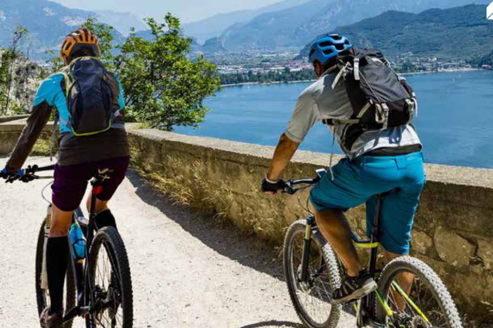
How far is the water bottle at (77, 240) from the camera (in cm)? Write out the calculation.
Endpoints: (73, 222), (82, 259)
True span: about 21.5 cm
Span in the image = sqrt((82 - 73)^2 + (259 - 222)^2) = 38 px
Focal length: about 510 px
Distance = focal length * true span / span in the image = 510 * 21.5 / 38 = 288.6 cm
